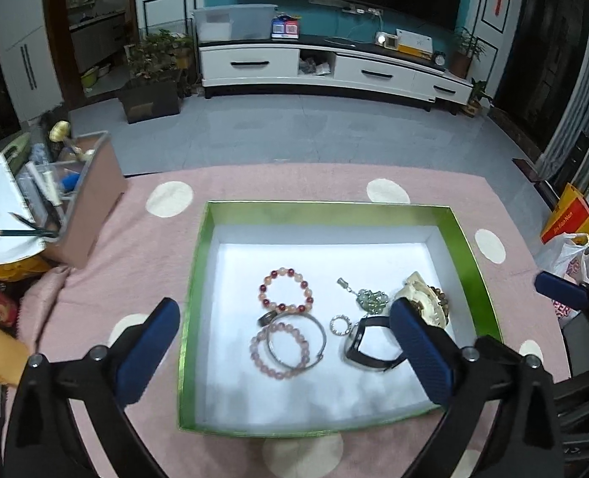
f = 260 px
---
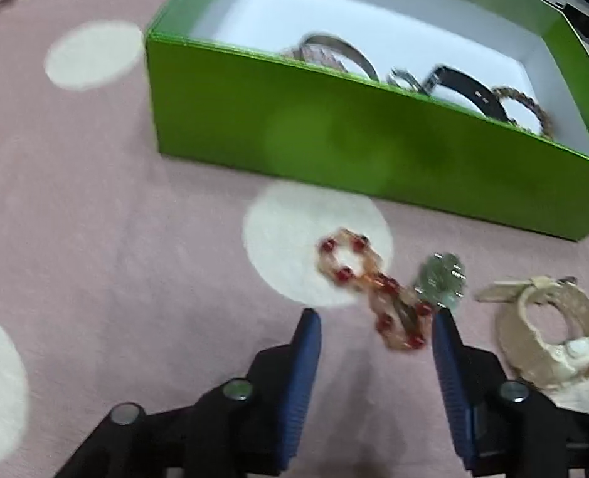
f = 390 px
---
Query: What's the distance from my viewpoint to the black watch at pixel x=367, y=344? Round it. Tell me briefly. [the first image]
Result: It's roughly 24 cm from the lens.
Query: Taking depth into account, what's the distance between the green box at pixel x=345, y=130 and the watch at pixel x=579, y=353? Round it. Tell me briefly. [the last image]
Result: roughly 15 cm
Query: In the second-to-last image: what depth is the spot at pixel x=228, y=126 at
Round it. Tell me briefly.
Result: I'd say 128 cm.
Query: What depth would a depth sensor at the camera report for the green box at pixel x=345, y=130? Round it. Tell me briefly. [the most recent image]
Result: It's 16 cm away.
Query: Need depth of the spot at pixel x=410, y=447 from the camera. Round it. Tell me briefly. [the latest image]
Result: Its depth is about 15 cm.
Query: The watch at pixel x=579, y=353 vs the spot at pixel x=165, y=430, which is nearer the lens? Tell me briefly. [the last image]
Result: That would be the spot at pixel x=165, y=430.
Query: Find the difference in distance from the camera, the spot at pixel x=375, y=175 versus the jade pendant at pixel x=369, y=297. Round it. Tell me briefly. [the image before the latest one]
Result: The spot at pixel x=375, y=175 sits 13 cm further back.
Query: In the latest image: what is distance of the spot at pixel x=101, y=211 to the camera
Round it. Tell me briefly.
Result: That's 17 cm.
